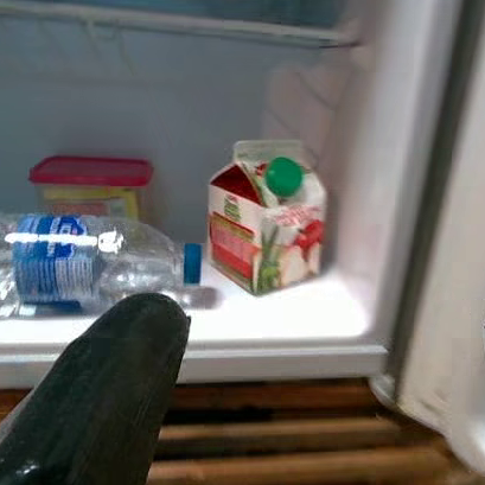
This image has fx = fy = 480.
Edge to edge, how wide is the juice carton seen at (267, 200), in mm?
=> I'd estimate 90 mm.
